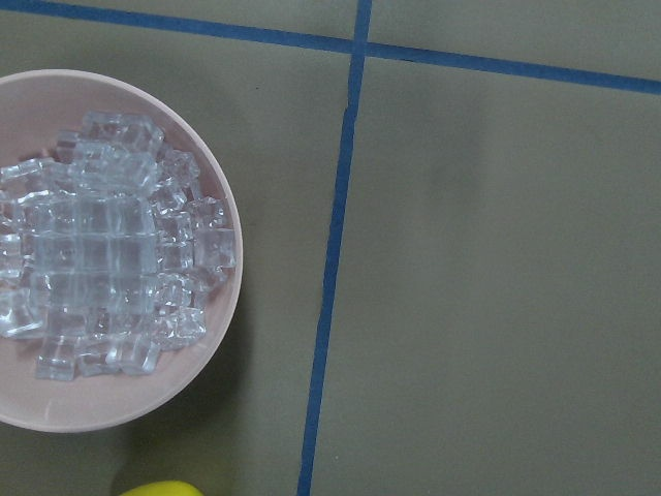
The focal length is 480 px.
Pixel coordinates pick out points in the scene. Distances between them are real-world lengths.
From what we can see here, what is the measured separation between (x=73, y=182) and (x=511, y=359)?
335mm

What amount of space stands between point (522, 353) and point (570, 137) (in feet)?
0.555

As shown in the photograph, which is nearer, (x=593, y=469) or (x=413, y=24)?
(x=413, y=24)

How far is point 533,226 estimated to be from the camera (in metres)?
0.365

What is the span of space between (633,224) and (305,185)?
0.832 feet

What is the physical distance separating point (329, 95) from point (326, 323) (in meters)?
0.173

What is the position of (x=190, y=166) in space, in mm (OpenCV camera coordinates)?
(-91, -51, 306)

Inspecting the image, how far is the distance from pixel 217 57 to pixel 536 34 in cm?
23.9

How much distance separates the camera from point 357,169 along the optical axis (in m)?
0.360

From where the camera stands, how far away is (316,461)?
1.223 ft

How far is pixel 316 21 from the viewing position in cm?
35.4

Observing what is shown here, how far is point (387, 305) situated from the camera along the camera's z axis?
36.7 cm

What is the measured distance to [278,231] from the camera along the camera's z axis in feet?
1.188

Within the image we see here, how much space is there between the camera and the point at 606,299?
369 mm

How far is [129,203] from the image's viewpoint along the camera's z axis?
0.296m

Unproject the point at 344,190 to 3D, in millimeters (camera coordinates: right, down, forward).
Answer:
(10, -42, 361)

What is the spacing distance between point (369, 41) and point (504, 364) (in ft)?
0.874

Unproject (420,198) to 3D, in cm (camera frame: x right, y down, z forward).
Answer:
(6.8, -3.6, 36.2)

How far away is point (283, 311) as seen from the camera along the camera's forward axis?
0.366m
